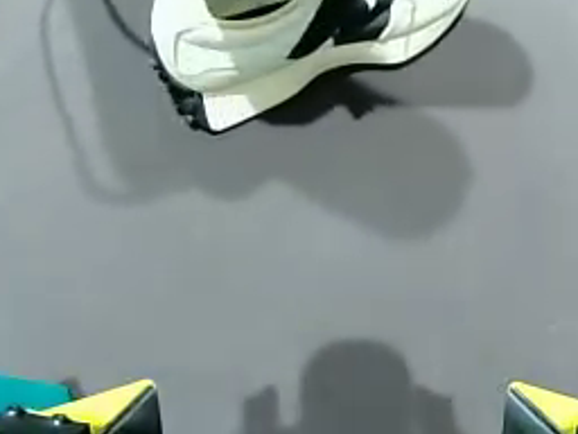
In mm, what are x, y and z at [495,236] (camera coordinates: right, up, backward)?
(144, -13, -313)

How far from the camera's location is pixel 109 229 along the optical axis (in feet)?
1.081

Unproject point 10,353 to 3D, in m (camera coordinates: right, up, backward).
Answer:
(-0.206, -0.097, -0.296)

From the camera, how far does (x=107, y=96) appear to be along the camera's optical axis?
0.376 m

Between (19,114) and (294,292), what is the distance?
0.294 metres

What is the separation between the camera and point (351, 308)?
300mm

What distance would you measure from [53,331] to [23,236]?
0.080 metres

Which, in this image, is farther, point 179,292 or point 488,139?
point 488,139

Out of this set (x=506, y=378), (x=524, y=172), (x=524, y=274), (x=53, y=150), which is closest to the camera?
(x=506, y=378)

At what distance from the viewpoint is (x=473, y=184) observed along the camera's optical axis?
33.0 cm

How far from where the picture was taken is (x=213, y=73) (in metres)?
0.309

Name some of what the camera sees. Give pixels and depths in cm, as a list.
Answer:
- shoe (328, 19): 30.5 cm

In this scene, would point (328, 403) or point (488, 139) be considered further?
point (488, 139)

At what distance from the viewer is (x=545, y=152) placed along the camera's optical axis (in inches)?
13.30

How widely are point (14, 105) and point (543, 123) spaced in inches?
18.31

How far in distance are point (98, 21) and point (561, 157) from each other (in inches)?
17.19

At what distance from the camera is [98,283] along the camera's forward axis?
12.37 inches

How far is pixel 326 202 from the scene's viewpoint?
0.329 m
